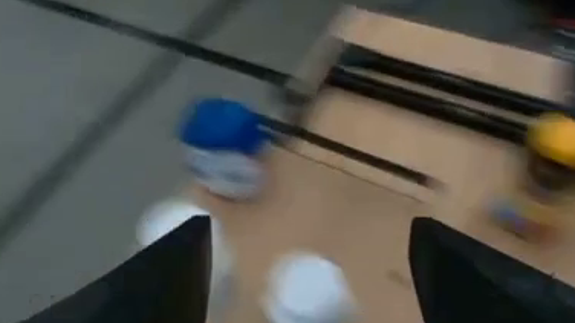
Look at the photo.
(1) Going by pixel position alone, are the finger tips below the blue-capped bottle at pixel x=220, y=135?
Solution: Yes.
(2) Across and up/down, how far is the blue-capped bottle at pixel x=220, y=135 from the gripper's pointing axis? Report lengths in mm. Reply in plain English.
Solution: Move 51 mm left and 55 mm down.
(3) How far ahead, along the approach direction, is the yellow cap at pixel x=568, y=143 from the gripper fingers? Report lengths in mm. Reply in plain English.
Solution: Something like 343 mm.
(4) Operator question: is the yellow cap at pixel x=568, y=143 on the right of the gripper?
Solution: Yes.
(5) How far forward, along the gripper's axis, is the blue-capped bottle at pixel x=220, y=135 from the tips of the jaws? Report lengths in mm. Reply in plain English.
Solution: 257 mm from the fingertips.
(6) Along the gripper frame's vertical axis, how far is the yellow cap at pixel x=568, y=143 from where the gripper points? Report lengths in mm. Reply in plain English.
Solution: Move 89 mm down.
